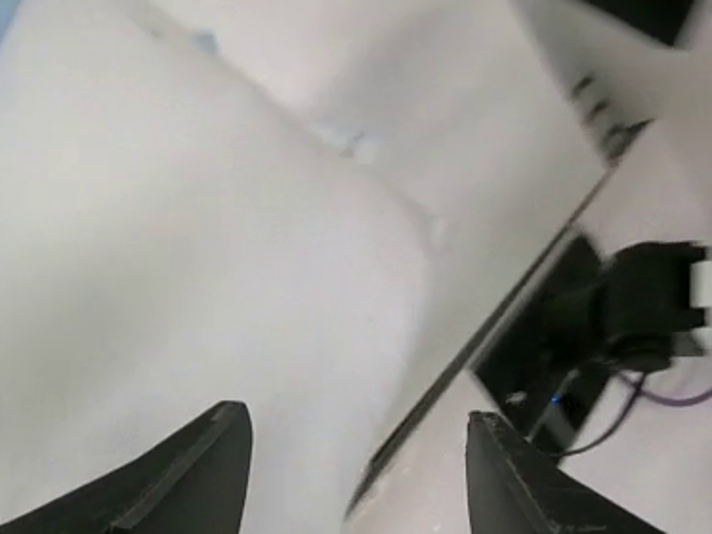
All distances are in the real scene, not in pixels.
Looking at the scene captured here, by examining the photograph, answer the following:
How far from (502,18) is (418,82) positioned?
0.427ft

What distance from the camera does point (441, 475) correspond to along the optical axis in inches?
20.79

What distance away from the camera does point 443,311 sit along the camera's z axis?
1.858 feet

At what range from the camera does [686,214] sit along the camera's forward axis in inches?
30.33

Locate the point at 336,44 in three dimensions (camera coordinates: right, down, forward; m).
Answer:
(-0.013, -0.159, 0.558)

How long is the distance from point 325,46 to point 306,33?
0.055 feet

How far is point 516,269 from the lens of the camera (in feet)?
2.03

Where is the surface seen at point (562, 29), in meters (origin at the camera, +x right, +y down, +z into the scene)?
(0.201, -0.230, 0.744)

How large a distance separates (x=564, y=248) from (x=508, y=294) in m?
0.08

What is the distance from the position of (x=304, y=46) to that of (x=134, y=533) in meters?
0.49

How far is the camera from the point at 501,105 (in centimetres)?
64.7

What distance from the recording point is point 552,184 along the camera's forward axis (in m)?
0.67

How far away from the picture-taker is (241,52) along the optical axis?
511mm

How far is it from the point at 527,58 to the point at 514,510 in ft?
2.10

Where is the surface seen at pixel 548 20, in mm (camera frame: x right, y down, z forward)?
(181, -229, 716)

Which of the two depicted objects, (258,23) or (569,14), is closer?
(258,23)

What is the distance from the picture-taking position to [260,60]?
51.7 centimetres

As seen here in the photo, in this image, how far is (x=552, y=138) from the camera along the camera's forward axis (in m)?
0.68

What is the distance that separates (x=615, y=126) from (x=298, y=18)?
0.38 meters
